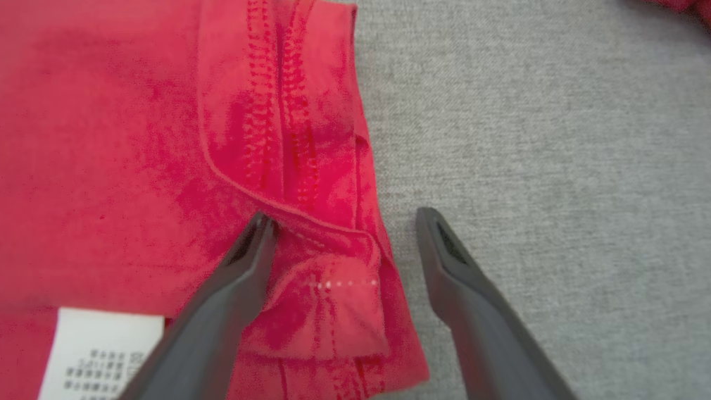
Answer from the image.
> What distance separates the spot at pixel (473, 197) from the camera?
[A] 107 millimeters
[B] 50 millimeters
A
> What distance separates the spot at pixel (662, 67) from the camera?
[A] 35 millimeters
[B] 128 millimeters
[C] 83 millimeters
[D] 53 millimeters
B
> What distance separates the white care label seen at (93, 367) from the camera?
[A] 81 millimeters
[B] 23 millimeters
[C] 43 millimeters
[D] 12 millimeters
A
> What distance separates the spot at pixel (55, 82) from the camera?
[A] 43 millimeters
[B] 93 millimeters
B
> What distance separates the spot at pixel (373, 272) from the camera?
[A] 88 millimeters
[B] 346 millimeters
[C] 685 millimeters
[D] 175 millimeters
A
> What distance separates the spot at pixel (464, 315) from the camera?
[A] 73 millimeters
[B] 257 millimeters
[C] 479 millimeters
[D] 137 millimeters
A
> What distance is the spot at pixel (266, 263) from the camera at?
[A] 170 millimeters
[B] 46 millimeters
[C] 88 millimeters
C
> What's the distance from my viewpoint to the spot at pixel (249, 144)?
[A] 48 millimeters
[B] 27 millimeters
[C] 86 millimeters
C
